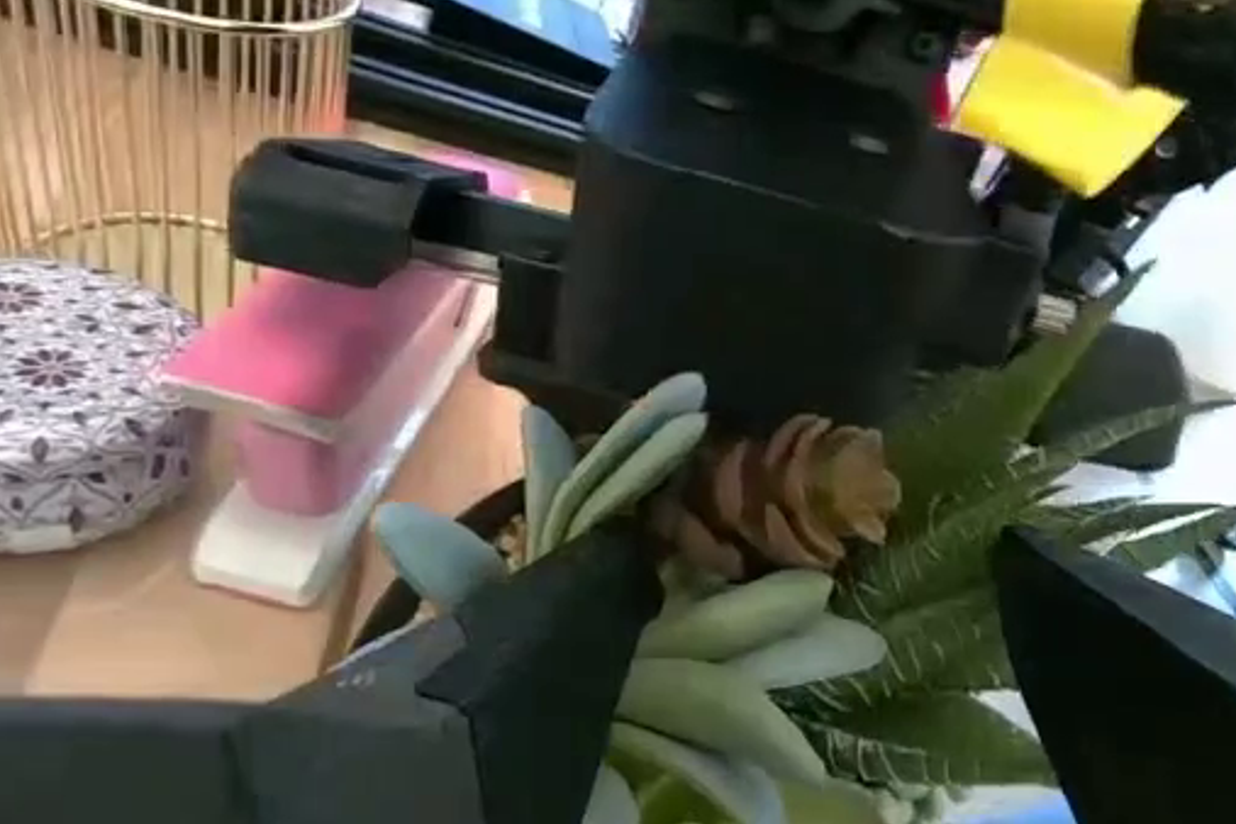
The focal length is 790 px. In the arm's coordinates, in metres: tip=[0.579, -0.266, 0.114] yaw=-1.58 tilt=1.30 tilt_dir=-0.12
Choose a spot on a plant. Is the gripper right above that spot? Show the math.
Plant: at (752, 583)
Going straight down, the gripper lands at: (806, 559)
Error right in the picture ≈ -0.007 m
Error up in the picture ≈ -0.005 m
Picture right, in the arm's axes = (cos(yaw), sin(yaw)) = (cos(-1.58), sin(-1.58)) = (-0.009, -1.000)
Picture up, in the arm's axes = (-sin(yaw), cos(yaw)) = (1.000, -0.009)
Move = error right × picture right + error up × picture up = -0.007 × (-0.009, -1.000) + (-0.005) × (1.000, -0.009) = (-0.005, 0.007) m
Goal = tip + move = (0.579, -0.266) + (-0.005, 0.007) = (0.574, -0.259) m
Length of the move = √((-0.005)² + 0.007²) = 0.009 m
Lined up (within 0.02 m)? 0.009 < 0.02, so yes
